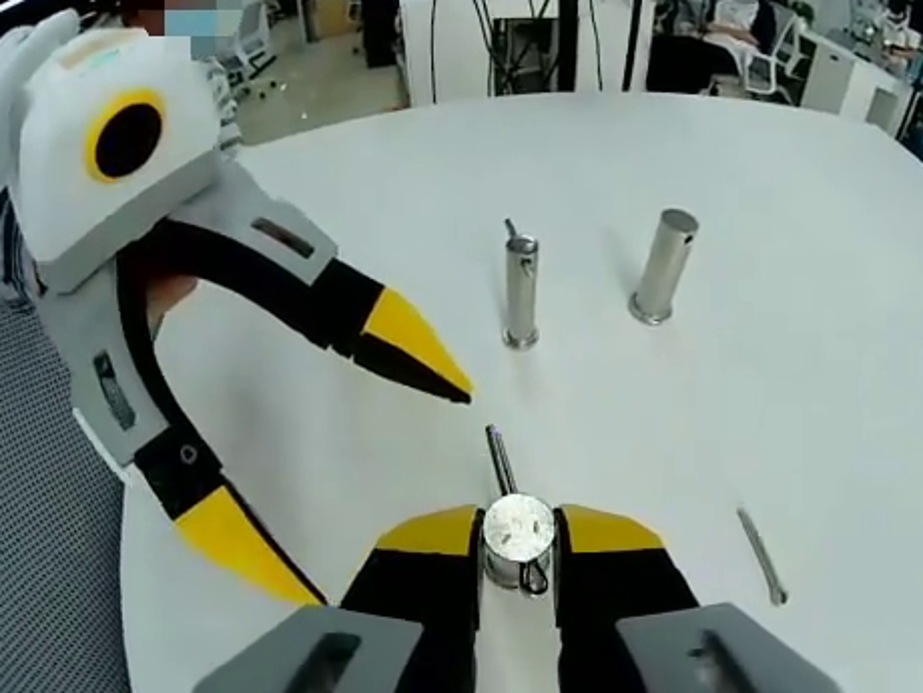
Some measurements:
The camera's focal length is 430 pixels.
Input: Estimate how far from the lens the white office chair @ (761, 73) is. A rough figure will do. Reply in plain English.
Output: Around 1.70 m.
